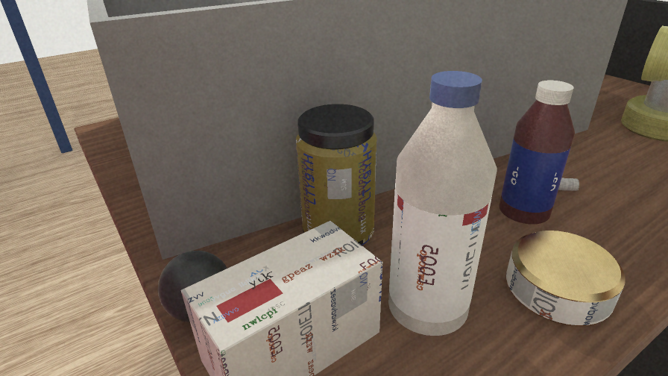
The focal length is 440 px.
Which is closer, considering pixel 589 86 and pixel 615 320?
pixel 615 320

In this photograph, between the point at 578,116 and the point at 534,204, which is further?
the point at 578,116

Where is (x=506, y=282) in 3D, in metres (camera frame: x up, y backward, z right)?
(-0.084, -0.393, 0.153)

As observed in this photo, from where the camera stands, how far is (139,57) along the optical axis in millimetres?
336

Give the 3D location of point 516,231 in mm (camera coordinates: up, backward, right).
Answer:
(-45, -453, 186)

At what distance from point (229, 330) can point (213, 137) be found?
19.0cm

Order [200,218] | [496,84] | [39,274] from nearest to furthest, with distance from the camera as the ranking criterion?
[200,218] → [496,84] → [39,274]

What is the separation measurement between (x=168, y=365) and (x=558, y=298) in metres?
1.228

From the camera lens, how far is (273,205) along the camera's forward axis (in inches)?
18.03

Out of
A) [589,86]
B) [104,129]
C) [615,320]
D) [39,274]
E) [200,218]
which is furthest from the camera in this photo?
[39,274]

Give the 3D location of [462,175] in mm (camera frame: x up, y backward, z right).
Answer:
(8, -273, 79)

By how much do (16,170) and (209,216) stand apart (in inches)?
94.59

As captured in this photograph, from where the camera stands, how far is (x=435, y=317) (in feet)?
1.099

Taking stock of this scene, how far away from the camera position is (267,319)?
0.879 feet

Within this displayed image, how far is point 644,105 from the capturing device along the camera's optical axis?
0.630 m

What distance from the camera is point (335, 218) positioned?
0.404 m

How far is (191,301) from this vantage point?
28.2cm

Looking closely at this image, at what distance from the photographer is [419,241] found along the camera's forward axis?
303 millimetres

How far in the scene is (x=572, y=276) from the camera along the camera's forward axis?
0.348m

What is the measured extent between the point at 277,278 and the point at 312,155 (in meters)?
0.120

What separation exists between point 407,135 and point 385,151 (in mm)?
31

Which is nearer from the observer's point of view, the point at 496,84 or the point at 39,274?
the point at 496,84

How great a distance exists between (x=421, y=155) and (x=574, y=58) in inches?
15.75
